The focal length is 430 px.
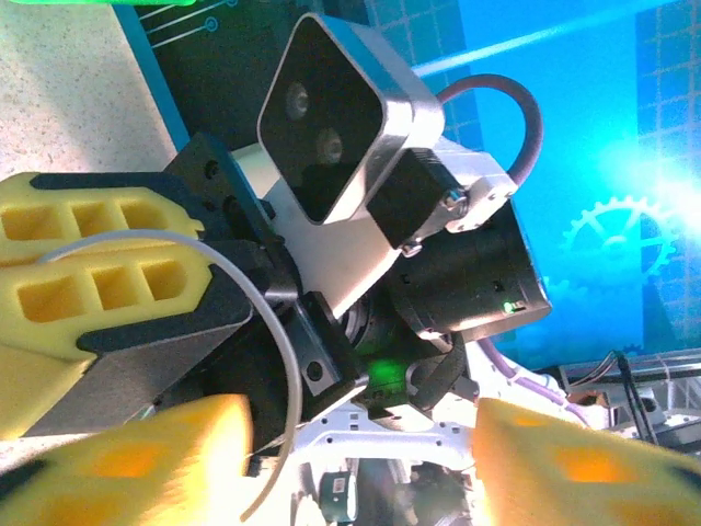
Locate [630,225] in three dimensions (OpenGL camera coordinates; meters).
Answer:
(0.397, 0.053, -0.600)

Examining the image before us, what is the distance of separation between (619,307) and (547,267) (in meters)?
0.133

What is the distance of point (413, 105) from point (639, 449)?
83 mm

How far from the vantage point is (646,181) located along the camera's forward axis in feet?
1.871

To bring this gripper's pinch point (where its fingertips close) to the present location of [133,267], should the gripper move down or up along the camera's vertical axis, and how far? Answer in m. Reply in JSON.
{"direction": "up", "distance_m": 0.033}

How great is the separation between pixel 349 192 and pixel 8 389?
0.086m

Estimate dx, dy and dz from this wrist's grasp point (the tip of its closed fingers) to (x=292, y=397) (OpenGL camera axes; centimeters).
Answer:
(-1.8, -0.4, -2.9)

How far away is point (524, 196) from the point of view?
0.608 metres

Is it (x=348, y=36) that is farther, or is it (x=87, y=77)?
(x=87, y=77)

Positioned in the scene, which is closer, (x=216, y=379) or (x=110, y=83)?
(x=216, y=379)

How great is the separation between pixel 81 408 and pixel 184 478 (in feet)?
0.171

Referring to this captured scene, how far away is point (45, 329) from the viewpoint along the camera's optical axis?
0.082 meters

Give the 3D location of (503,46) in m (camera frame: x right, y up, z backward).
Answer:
(0.192, 0.270, -0.530)

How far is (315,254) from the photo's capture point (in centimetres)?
14.6

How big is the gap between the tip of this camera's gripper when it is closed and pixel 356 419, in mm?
341

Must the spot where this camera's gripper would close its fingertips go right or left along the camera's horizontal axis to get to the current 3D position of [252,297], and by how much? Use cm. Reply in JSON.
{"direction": "left", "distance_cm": 2.7}

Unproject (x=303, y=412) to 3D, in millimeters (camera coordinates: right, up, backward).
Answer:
(-14, -46, -129)

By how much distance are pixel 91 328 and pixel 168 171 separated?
78mm

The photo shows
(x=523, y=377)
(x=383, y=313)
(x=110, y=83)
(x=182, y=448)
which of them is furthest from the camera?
(x=110, y=83)

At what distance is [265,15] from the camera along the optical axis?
21.90 inches

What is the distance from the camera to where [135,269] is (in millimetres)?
98

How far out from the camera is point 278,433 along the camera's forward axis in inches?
5.04

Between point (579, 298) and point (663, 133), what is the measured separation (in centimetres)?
25.7

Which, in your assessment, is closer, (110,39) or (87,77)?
(87,77)

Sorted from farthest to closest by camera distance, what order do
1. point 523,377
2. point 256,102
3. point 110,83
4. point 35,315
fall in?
1. point 256,102
2. point 110,83
3. point 523,377
4. point 35,315

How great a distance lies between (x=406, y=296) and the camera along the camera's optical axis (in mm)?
188

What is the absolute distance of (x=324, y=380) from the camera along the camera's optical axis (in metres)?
0.128
